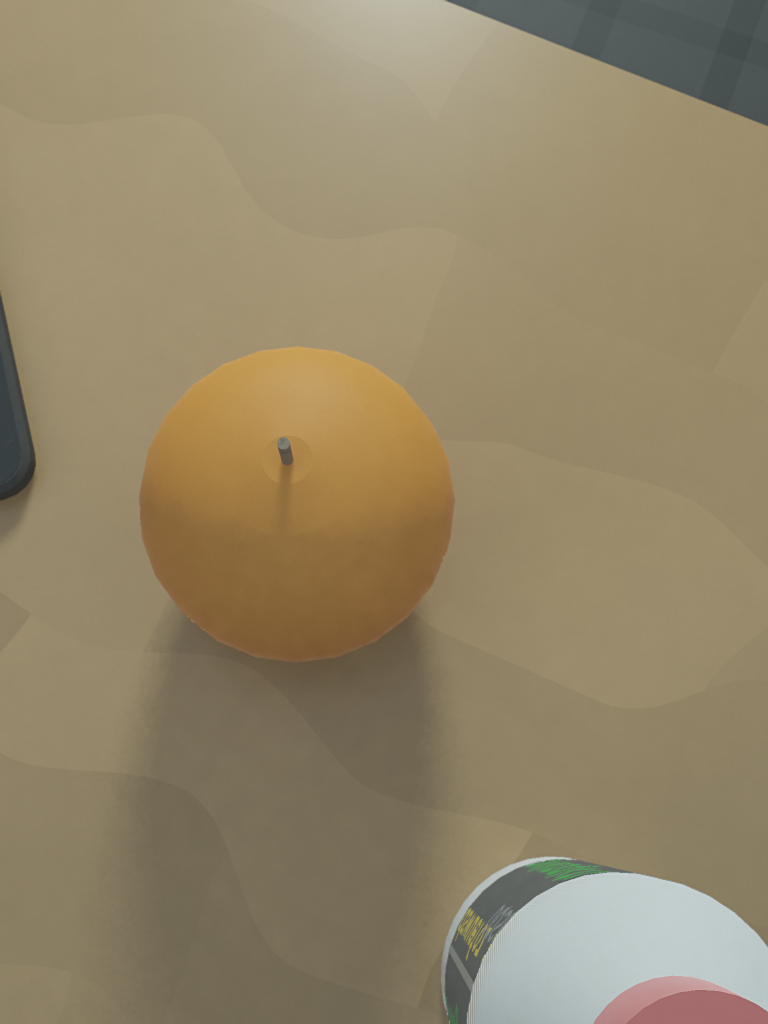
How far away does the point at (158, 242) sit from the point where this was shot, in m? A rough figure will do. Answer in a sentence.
The camera sees the point at (158, 242) at a depth of 0.31 m.
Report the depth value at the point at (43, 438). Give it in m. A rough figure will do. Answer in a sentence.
The z-distance from the camera to the point at (43, 438) is 0.29 m.
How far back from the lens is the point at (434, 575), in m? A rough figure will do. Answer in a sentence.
The z-distance from the camera to the point at (434, 575) is 0.24 m.
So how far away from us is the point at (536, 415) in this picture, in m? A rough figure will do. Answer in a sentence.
Relative to the camera, the point at (536, 415) sits at a depth of 0.30 m.
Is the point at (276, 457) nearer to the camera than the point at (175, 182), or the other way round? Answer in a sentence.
Looking at the point at (175, 182) and the point at (276, 457), what sits nearer the lens is the point at (276, 457).
